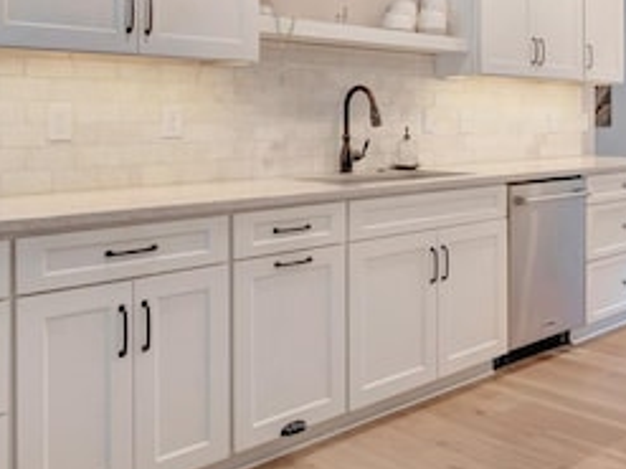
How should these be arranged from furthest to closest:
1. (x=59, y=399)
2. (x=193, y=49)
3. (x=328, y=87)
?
(x=328, y=87) → (x=193, y=49) → (x=59, y=399)

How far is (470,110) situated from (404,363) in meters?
1.57

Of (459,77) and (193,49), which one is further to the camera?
(459,77)

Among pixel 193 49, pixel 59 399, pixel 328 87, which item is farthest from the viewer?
pixel 328 87

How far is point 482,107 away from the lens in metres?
4.09

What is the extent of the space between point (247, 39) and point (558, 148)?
2.44 m

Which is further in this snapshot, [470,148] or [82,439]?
[470,148]

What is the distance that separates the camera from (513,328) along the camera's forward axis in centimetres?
351

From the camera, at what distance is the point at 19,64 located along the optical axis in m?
2.75

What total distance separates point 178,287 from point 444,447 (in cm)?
111

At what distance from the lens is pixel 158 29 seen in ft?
8.87

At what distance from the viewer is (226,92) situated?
10.5ft

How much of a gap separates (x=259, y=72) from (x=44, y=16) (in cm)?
95

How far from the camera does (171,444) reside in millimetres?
2545

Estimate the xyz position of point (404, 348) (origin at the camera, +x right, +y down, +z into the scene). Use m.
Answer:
(0.38, 0.45, 3.11)

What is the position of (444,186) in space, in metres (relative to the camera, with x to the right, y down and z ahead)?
(0.54, -0.20, 3.10)

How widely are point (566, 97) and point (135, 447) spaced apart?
3261mm

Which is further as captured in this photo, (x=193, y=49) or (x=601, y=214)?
(x=601, y=214)

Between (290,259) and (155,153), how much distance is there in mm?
711

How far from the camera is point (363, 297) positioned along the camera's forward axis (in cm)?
295

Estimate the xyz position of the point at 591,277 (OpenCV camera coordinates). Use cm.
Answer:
(147, 24, 388)

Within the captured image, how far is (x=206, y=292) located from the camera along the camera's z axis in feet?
8.37

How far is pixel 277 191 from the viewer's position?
9.03ft
